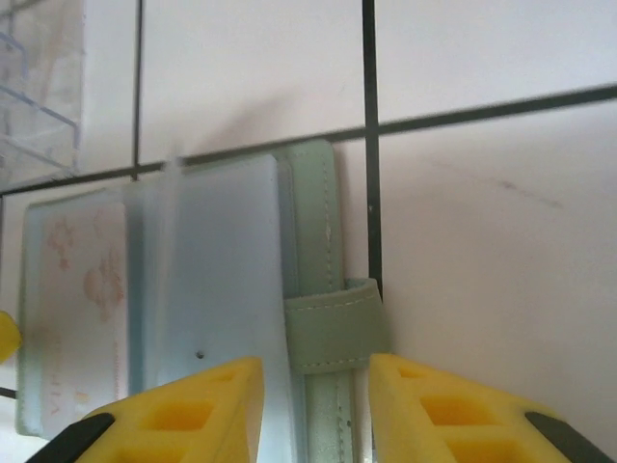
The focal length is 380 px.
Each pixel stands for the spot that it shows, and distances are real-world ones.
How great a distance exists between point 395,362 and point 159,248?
0.306 ft

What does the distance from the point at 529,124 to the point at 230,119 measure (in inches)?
3.69

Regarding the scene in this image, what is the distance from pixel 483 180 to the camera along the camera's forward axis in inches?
3.87

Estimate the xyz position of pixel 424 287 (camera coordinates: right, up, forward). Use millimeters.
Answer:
(32, -14, 103)

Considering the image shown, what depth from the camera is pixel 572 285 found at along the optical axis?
8.8cm

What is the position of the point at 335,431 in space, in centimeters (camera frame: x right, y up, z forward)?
(0.7, -5.4, 10.5)

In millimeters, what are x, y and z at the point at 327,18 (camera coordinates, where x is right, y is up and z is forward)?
(6, 70, 121)

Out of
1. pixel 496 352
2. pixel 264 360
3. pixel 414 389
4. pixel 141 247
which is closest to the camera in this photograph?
pixel 414 389

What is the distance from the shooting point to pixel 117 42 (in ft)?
0.544

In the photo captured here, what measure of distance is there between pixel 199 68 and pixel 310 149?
0.060 m

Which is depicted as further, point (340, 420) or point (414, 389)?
point (340, 420)

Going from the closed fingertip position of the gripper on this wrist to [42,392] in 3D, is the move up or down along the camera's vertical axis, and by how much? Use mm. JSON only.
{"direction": "down", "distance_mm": 31}

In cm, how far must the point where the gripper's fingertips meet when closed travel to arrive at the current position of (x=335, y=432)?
2.4

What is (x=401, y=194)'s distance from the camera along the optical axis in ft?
0.352

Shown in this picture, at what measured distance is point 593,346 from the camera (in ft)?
0.282

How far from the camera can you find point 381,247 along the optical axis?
4.29 inches

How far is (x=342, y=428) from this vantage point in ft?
0.344

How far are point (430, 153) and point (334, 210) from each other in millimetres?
32

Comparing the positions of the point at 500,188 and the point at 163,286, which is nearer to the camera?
the point at 500,188

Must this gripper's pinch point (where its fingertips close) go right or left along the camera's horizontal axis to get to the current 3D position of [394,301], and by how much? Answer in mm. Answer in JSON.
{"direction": "right", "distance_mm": 22}

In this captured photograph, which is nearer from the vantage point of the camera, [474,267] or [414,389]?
[414,389]

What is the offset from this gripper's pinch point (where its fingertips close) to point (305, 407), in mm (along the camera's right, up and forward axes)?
(-3, -15, 17)

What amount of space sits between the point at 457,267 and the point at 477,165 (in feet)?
0.089

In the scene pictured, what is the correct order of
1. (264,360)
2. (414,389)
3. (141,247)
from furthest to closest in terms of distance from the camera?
1. (141,247)
2. (264,360)
3. (414,389)

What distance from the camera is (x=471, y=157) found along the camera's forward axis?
100 mm

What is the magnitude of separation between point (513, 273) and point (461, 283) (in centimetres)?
1.2

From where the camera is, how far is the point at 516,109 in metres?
0.096
